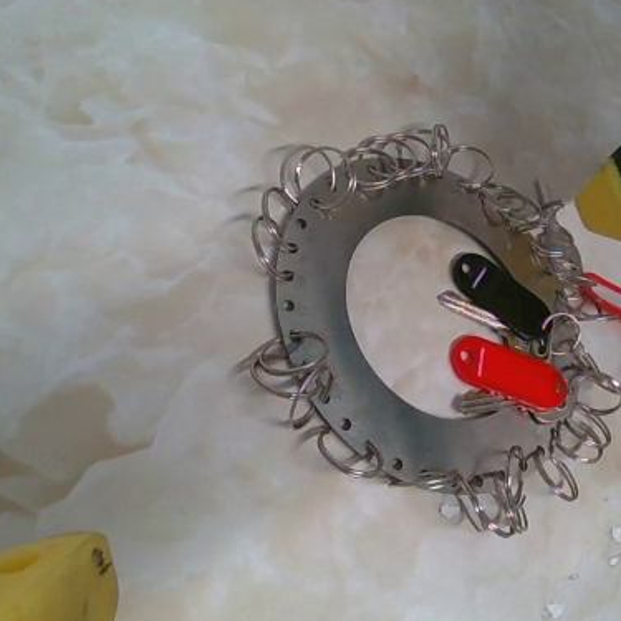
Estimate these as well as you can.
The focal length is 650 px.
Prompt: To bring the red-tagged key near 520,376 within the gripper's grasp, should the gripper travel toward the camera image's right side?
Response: yes

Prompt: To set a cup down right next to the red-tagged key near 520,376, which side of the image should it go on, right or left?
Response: right

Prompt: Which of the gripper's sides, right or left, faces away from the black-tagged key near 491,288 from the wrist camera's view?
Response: left

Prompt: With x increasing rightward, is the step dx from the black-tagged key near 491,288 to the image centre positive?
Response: no

